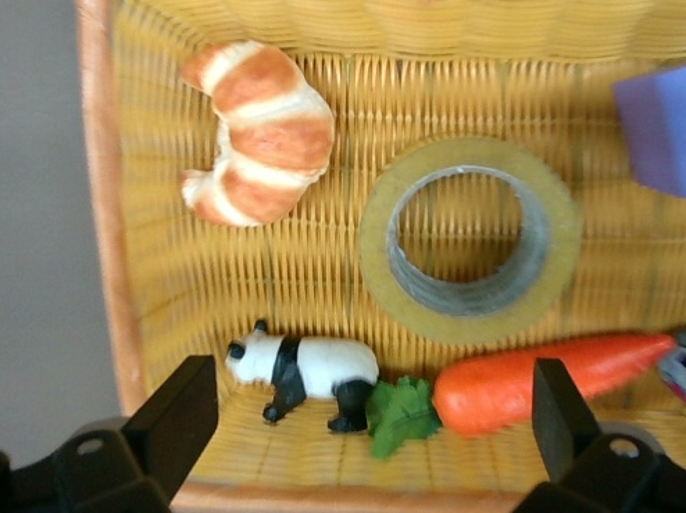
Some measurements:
If a tracker's offset is estimated x minus true x (rightward positive), and it put the estimate on the tape when the truth was the croissant, is the offset positive or negative?
A. negative B. positive

B

Is the x-value of the croissant larger than that of the tape in the image?
A. no B. yes

A

